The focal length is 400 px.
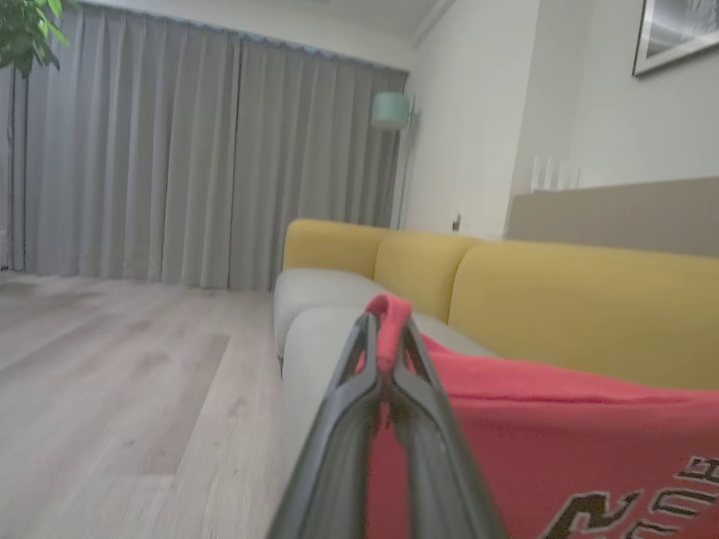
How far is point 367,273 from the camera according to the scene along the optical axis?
2.700m

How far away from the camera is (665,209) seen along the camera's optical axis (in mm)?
1023

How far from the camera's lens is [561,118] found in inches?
70.99

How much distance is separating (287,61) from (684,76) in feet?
9.524

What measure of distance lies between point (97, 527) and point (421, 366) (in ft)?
3.218

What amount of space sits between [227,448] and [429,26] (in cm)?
333.9

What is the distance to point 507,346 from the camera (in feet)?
3.675

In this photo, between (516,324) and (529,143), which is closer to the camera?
(516,324)

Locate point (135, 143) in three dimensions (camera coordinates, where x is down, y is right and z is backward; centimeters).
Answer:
(-98.2, -174.7, -320.1)

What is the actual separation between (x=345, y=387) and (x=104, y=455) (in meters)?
1.197

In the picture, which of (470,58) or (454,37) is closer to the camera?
(470,58)

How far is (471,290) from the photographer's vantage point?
1.383 m

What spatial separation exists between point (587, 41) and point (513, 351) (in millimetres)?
1604

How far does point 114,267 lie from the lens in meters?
3.264

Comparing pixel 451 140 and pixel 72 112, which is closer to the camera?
pixel 451 140

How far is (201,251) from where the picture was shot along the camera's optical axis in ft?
11.054

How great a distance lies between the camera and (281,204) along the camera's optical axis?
3.483 meters

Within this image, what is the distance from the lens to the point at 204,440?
110.2cm

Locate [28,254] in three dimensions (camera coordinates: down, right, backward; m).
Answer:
(-0.116, -2.539, -3.087)

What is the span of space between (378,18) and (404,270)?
2426 mm

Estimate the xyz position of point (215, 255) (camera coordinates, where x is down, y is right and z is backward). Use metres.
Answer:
(-0.111, -1.209, -3.396)

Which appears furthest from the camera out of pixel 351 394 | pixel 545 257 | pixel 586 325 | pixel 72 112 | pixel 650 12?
pixel 72 112

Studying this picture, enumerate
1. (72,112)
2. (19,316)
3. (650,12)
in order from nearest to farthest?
(650,12) < (19,316) < (72,112)
